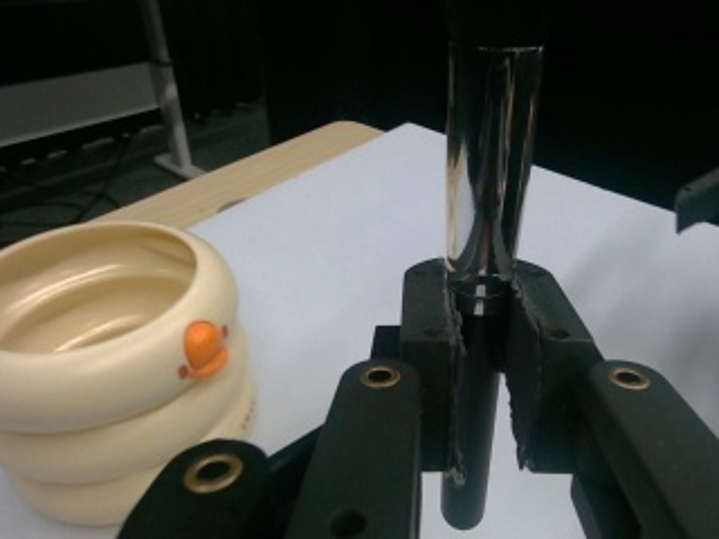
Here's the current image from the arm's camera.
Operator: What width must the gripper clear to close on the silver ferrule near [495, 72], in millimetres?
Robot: Approximately 14 millimetres.
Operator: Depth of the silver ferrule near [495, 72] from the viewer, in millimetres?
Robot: Looks like 74 millimetres.
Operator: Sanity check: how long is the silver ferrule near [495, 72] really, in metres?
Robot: I make the silver ferrule near [495, 72] about 0.049 metres.
